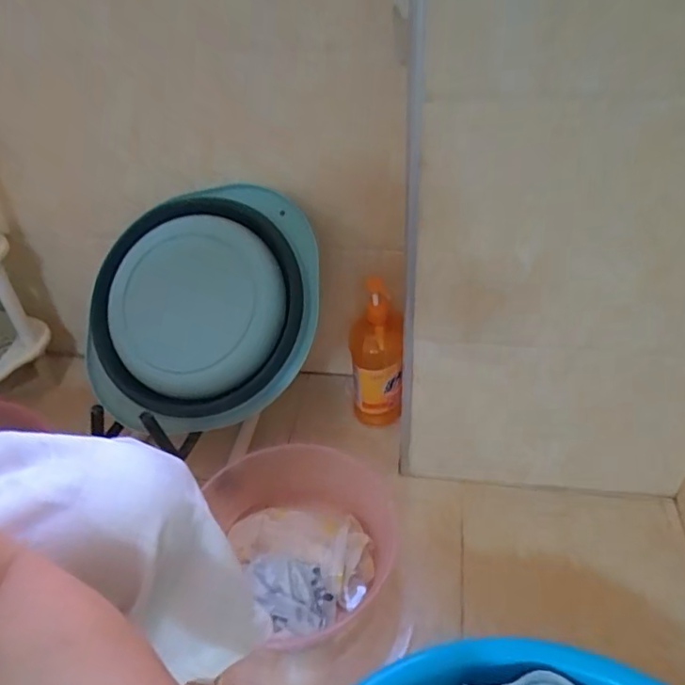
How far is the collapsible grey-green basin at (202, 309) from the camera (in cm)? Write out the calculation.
Endpoints: (202, 191), (202, 432)
Actual span ≈ 36.9 cm
Span in pixels = 432 − 191 = 241 px
Focal length ≈ 550 px
Depth = focal length × actual span / span in pixels = 550 × 36.9 / 241 = 84.2 cm
